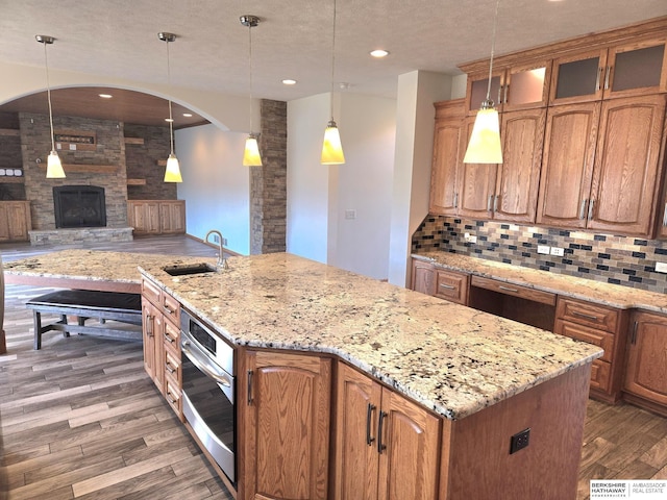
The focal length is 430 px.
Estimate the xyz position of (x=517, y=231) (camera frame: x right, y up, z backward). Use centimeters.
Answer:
(171, 17, -400)

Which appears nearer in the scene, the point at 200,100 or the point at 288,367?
the point at 288,367

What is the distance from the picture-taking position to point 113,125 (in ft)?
32.4

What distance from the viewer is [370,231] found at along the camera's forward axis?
6.12 metres

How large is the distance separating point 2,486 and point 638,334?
3783mm

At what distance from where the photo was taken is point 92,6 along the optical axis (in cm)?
270

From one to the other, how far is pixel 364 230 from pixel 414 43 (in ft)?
10.1

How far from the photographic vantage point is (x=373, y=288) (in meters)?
2.66

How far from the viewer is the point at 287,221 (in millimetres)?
6512

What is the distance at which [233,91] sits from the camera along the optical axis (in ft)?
17.9

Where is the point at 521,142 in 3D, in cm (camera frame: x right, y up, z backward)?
(156, 89, -356)

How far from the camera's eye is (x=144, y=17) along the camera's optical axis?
9.39 feet

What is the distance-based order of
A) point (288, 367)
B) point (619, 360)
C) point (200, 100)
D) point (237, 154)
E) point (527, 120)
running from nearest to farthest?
point (288, 367) → point (619, 360) → point (527, 120) → point (200, 100) → point (237, 154)

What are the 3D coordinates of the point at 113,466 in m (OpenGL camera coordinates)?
(-1.19, -1.17, -2.32)

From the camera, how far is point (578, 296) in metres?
3.01

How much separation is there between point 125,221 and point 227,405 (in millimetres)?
9663

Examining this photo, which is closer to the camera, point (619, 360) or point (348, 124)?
point (619, 360)

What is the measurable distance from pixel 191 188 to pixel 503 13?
895 cm

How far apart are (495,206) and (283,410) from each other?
9.10ft

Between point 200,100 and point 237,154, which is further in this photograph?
point 237,154

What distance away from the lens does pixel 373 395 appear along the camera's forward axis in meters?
1.53

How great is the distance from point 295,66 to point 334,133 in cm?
197

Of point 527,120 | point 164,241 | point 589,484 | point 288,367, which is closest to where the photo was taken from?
point 288,367
